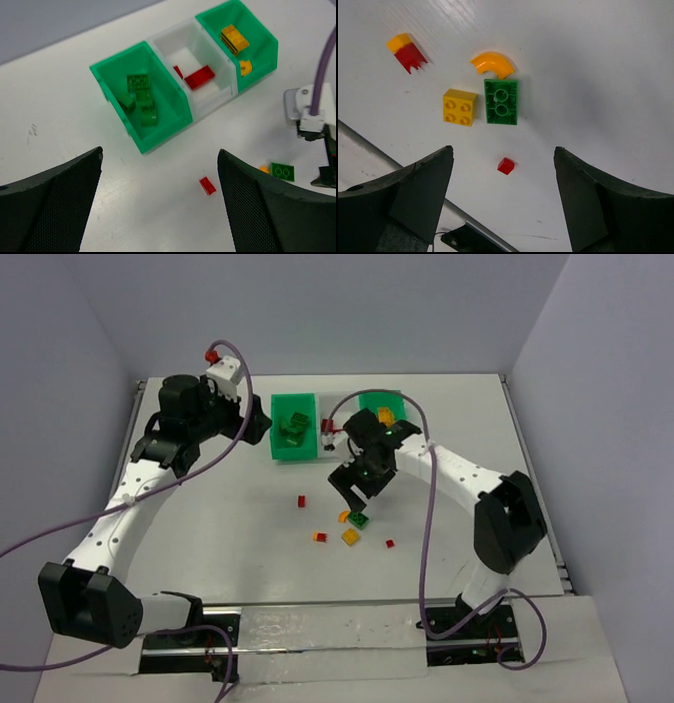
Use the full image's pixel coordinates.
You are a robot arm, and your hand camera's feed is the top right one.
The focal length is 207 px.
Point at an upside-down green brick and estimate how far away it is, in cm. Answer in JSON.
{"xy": [501, 101], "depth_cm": 20.0}
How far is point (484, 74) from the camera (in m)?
0.21
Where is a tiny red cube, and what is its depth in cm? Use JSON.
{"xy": [505, 166], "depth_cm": 26.3}
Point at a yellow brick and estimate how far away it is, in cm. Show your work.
Location: (460, 107)
Edge pixels: (455, 123), (462, 90)
Span in pixels = sqrt((462 - 455)**2 + (123 - 90)**2) = 34 px
Real span ~ 3.5 cm
Distance from the camera = focal length * real span / span in pixels = 207 * 3.5 / 34 = 21.3 cm
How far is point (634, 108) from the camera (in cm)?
21.2
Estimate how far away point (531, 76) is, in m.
0.21
